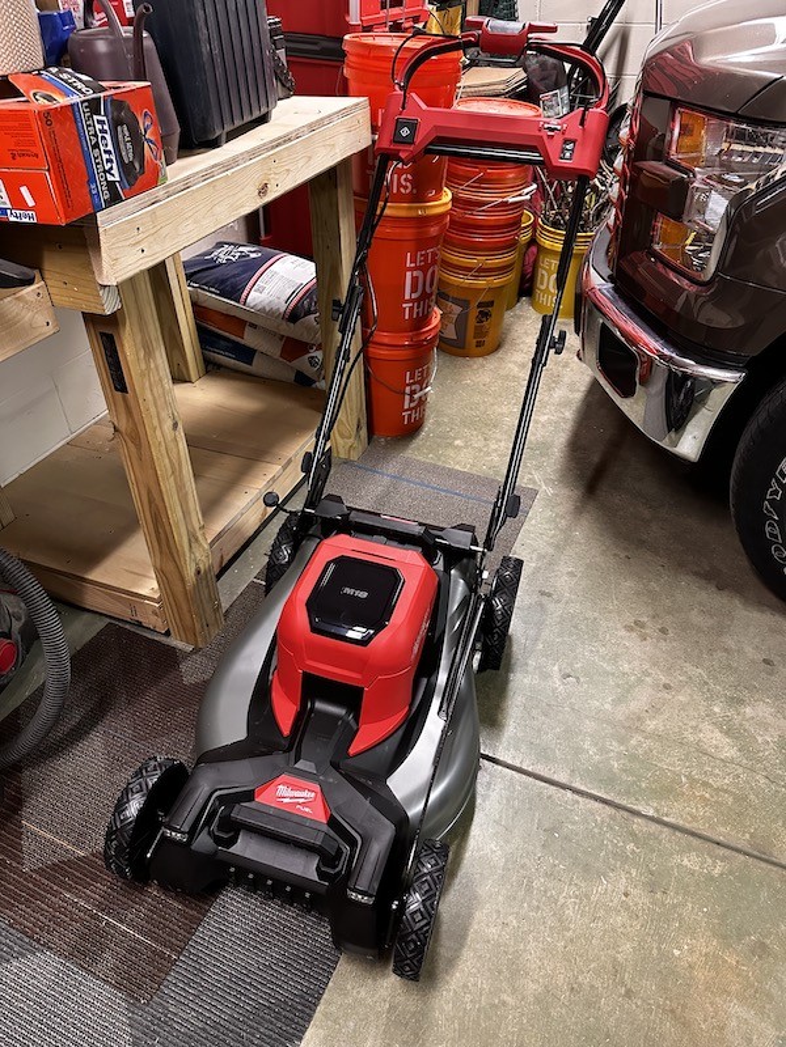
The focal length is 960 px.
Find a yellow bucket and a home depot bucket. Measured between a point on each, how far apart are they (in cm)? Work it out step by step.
Yellow bucket: pixel (472, 306), depth ≈ 312.5 cm
Home depot bucket: pixel (377, 90), depth ≈ 236.3 cm
Gap in the image plane ≈ 46.6 cm
Depth gap = 312.5 - 236.3 = 76.2 cm
Total distance = sqrt(gap in the image plane^2 + depth gap^2) = sqrt(46.6^2 + 76.2^2) = 89.3 cm
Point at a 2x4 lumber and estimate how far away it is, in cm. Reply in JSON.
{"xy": [156, 460], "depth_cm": 188.5}
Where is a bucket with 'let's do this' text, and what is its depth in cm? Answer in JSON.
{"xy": [405, 263], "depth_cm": 248.3}
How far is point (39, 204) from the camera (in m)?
1.52
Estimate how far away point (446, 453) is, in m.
2.77
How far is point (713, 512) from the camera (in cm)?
254.4
